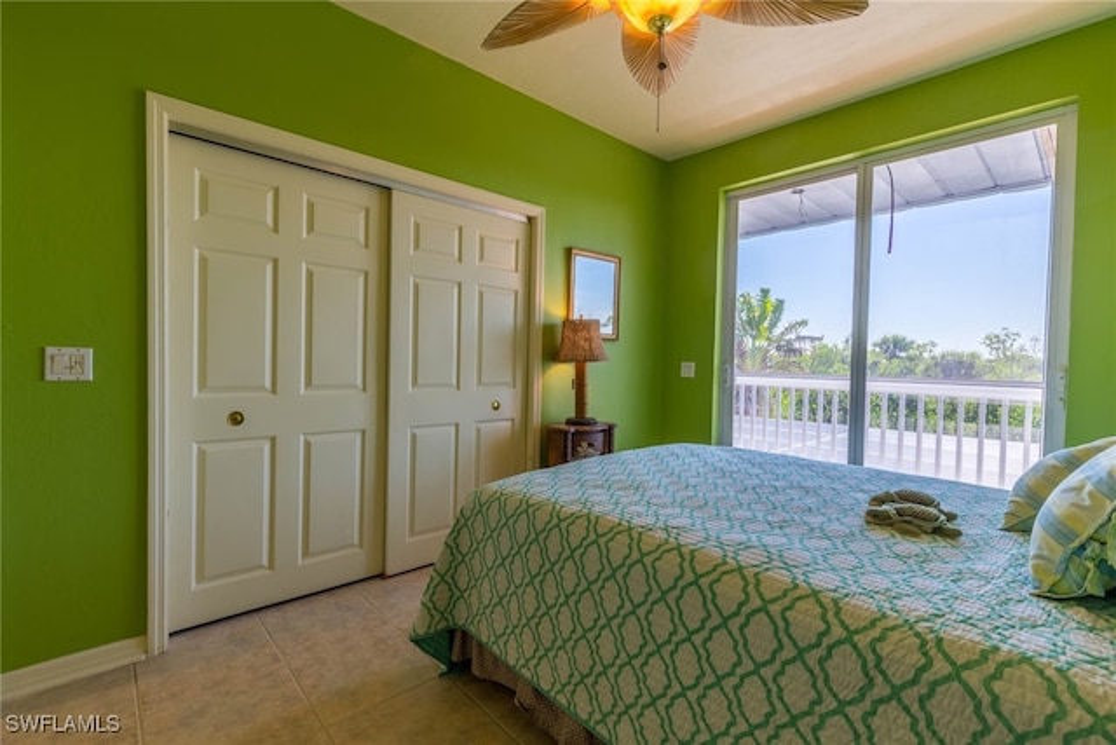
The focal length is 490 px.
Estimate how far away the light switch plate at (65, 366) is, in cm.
163.6
